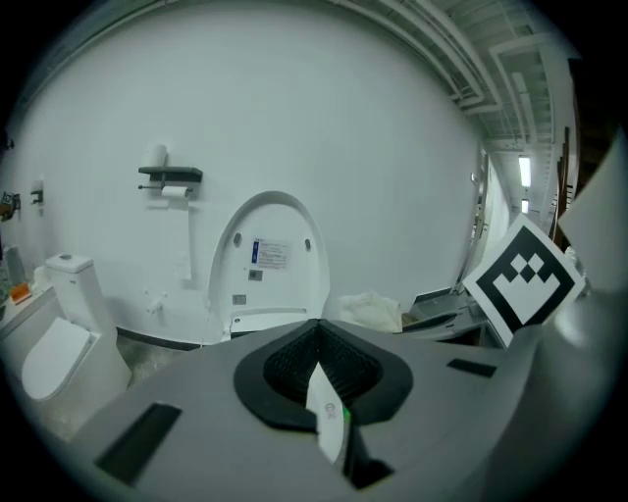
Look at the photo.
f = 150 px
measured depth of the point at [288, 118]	54.5 centimetres
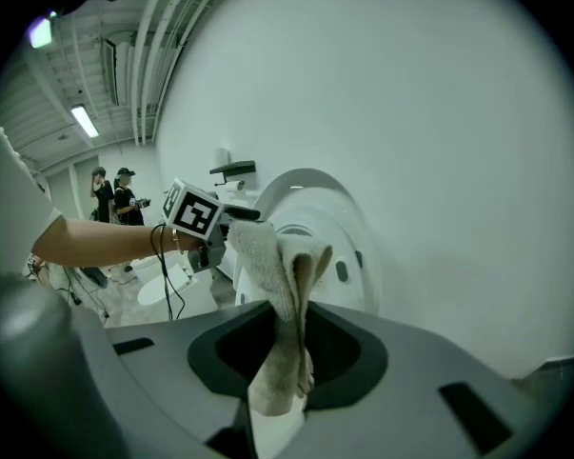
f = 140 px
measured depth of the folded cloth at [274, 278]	9.5 centimetres
